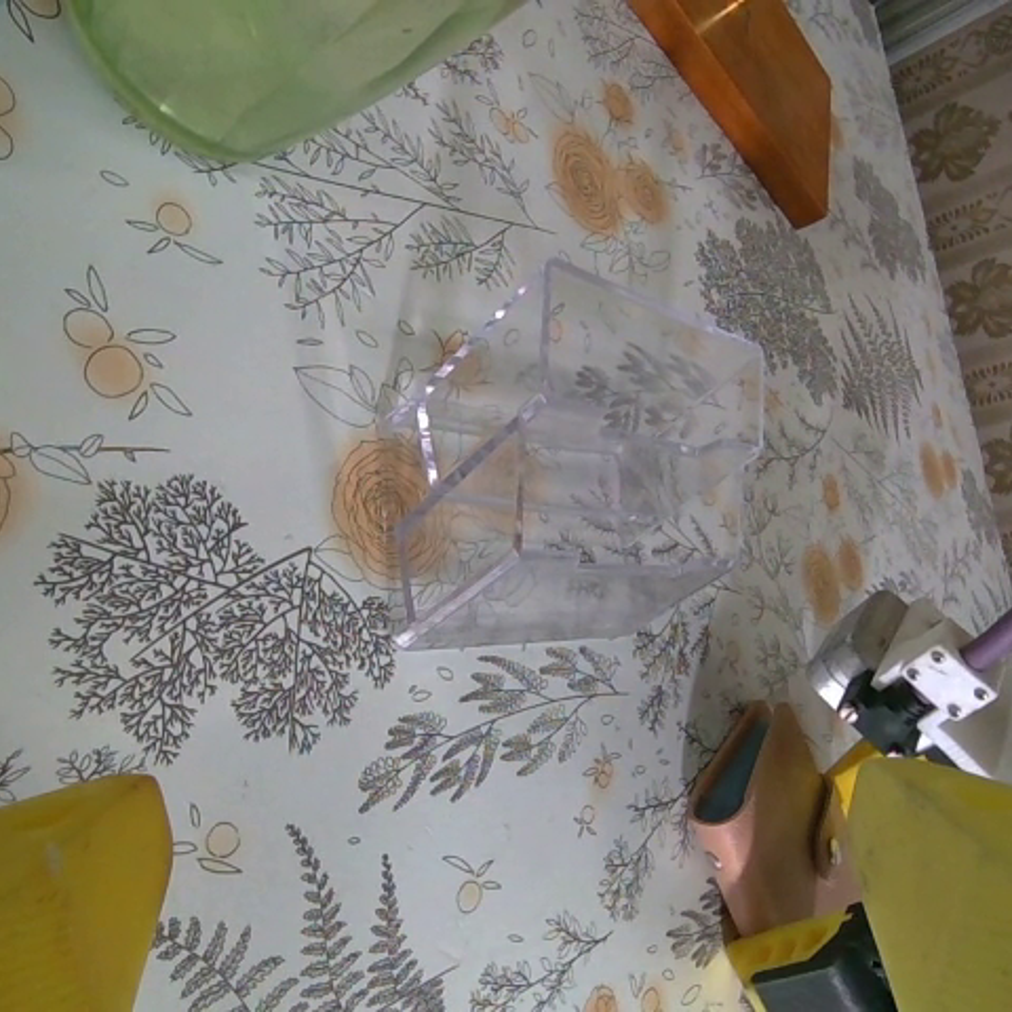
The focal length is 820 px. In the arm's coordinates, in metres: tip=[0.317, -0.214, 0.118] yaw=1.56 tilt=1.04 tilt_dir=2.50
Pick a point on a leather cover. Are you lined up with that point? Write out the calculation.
Leather cover: pixel (768, 821)
Where the gripper would land if it went straight down: (144, 798)
Gap right in the image ~ 0.211 m
Gap up in the image ~ -0.012 m
Image right, in the arm's axes = (cos(yaw), sin(yaw)) = (cos(1.56), sin(1.56)) = (0.011, 1.000)
Image up, in the arm's axes = (-sin(yaw), cos(yaw)) = (-1.000, 0.011)
Move = gap right * image right + gap up * image up = 0.211 * (0.011, 1.000) + (-0.012) * (-1.000, 0.011) = (0.014, 0.211) m
New position = tip + move = (0.317, -0.214) + (0.014, 0.211) = (0.331, -0.003) m
Distance to move = sqrt(0.014**2 + 0.211**2) = 0.211 m
Lined up (within 0.02 m)? 0.211 >= 0.02, so no
